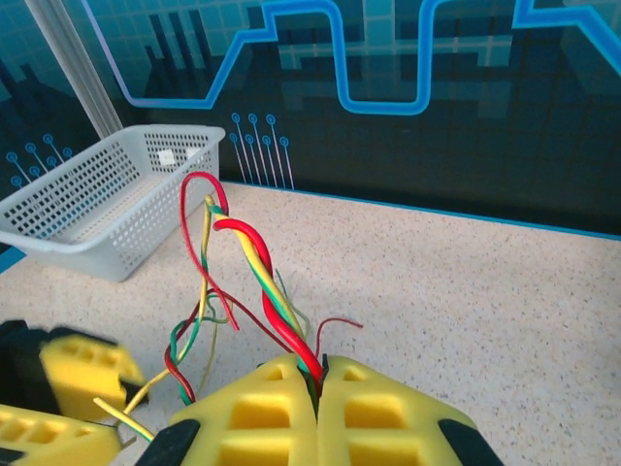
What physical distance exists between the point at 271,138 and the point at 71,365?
51.7 cm

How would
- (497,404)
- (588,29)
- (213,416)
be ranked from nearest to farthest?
1. (213,416)
2. (497,404)
3. (588,29)

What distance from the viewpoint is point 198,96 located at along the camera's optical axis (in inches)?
26.63

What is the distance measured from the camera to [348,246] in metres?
0.547

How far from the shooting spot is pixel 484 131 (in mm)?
495

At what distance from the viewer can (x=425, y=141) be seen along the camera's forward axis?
1.770 feet

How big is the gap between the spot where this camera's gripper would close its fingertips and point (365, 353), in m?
0.334

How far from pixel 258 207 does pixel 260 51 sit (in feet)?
0.806

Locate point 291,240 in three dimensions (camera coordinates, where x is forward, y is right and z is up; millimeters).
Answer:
(579, -31, -5)

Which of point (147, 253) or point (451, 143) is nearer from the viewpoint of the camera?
point (451, 143)

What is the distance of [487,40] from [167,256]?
524mm

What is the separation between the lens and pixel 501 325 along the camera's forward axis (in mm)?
410

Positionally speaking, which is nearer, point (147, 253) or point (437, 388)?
point (437, 388)

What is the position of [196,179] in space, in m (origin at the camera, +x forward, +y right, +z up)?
(0.647, -0.197, 0.098)

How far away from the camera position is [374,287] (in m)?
0.479

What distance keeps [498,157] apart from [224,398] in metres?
0.531

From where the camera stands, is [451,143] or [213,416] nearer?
[213,416]

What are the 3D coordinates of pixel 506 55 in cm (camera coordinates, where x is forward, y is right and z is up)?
(43.2, 22.3, 20.8)

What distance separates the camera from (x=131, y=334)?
0.481 m

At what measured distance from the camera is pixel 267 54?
56.6cm

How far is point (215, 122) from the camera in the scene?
2.287ft

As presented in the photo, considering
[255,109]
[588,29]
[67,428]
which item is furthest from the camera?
[255,109]

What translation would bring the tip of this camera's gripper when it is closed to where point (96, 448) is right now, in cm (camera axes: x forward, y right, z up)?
(7.8, -9.9, -6.1)

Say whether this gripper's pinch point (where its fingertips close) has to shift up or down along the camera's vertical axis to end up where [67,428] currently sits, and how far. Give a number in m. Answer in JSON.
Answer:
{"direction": "down", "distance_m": 0.053}

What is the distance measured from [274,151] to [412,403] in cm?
64.1

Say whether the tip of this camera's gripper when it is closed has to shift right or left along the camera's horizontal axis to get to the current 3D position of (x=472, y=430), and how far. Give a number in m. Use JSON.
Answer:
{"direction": "right", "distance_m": 0.024}

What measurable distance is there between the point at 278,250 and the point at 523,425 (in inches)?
14.22
